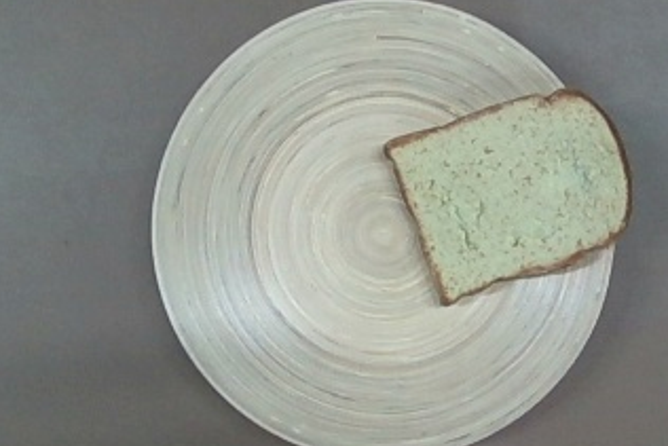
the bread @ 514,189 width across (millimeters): 138
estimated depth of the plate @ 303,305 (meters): 0.563
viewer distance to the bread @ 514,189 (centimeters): 51.9
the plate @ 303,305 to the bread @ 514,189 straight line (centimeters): 16.6
